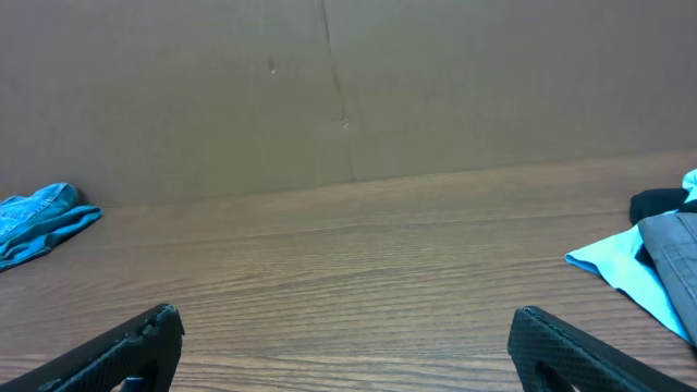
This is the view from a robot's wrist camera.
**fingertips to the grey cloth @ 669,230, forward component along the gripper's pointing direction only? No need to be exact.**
About 21 centimetres.

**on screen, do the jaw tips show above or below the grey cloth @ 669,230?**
Below.

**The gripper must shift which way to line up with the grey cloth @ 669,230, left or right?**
Right.

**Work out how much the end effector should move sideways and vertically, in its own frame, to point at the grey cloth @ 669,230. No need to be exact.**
29 centimetres right, 9 centimetres down.

